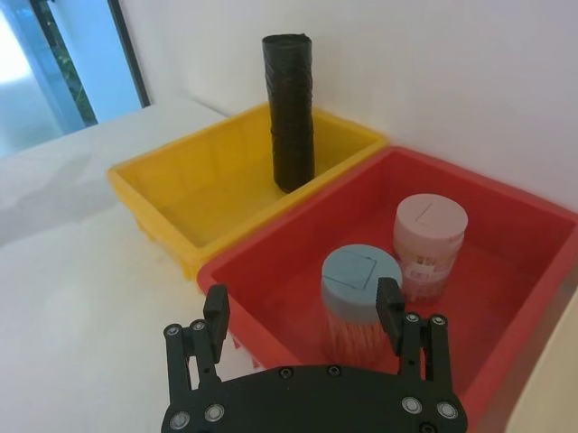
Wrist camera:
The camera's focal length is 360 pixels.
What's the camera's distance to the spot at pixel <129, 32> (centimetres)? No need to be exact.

Maybe 74 cm.

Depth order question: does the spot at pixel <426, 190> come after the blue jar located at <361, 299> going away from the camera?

Yes

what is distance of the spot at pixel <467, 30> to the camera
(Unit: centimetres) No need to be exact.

Depth: 27 cm.

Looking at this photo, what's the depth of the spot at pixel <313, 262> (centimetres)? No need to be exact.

Roughly 33 cm from the viewpoint.

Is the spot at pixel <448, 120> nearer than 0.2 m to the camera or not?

No

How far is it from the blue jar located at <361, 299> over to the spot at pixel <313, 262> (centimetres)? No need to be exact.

The distance is about 12 cm.

